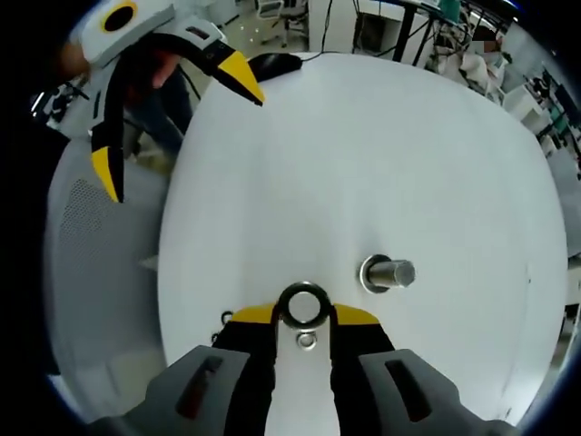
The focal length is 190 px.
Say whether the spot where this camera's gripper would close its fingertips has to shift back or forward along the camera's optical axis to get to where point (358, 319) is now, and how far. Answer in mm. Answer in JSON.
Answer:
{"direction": "back", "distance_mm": 42}

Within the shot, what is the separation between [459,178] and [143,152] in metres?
1.728

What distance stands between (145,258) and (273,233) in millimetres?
169

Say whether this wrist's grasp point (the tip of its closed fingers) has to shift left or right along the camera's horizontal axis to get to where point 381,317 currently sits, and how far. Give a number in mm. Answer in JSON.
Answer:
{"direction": "right", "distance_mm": 75}

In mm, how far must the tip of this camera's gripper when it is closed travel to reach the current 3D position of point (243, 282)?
71

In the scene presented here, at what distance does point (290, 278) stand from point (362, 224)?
0.085m

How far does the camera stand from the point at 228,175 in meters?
0.203

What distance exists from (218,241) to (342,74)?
31.6 cm

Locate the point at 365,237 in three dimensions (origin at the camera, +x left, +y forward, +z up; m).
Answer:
(-0.065, 0.176, -0.015)

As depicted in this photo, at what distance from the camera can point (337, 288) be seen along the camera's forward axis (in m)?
0.165

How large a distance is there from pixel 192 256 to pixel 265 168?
0.123 meters

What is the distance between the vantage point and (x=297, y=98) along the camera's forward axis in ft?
0.760

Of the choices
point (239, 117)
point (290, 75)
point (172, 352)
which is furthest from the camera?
point (290, 75)

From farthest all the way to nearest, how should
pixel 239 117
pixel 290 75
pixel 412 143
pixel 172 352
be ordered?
1. pixel 290 75
2. pixel 239 117
3. pixel 412 143
4. pixel 172 352

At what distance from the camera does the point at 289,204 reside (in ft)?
0.620

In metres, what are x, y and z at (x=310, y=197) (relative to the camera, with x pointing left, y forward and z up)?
(-0.013, 0.190, 0.024)

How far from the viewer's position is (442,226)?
0.172m

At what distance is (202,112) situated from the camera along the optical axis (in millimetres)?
240

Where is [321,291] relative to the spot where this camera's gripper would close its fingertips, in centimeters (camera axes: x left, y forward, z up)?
(-1.3, 0.2, 1.4)

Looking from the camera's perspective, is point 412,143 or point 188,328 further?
point 412,143

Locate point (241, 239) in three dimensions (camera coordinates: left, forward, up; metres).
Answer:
(0.055, 0.183, -0.017)

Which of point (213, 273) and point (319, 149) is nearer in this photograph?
point (213, 273)

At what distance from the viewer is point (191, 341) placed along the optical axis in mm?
155

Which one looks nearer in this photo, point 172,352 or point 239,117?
point 172,352

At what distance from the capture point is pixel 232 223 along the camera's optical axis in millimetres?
187

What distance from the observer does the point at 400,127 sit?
211 mm

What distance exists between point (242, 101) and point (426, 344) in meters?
0.390
